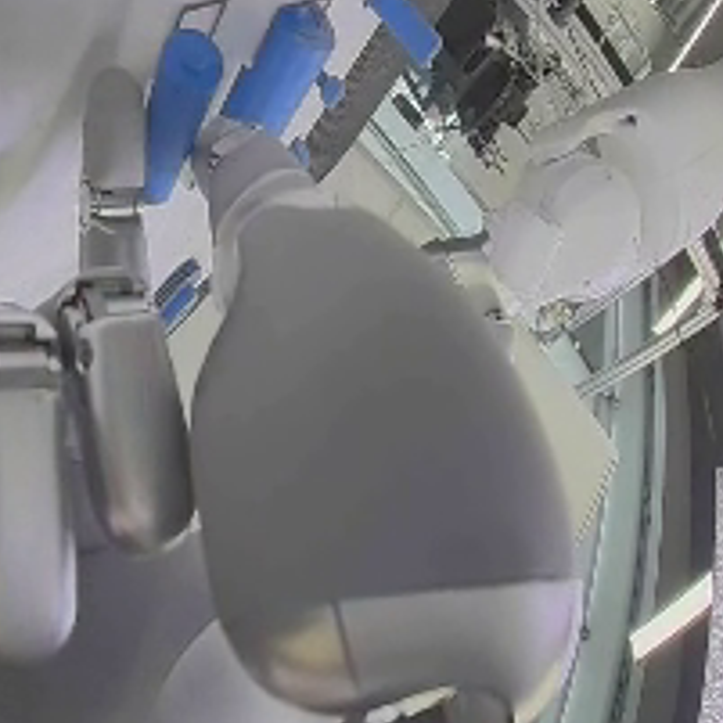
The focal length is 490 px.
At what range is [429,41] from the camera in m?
0.22

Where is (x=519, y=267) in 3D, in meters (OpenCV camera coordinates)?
(0.121, -0.052, 0.365)

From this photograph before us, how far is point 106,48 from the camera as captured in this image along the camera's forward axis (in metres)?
0.09

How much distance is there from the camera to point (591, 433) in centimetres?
138.7

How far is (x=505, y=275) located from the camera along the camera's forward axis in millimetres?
372

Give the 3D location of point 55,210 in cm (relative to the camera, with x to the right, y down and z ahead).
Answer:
(-8.9, -3.4, 11.9)

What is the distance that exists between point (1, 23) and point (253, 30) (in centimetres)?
6.9

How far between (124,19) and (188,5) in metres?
0.02

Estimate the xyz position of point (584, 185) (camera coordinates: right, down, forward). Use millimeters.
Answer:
(173, -96, 350)

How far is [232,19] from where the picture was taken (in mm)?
107

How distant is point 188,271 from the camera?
32.7 cm

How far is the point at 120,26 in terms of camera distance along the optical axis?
0.09 metres

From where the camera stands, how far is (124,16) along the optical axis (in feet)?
0.29

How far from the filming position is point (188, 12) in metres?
0.09
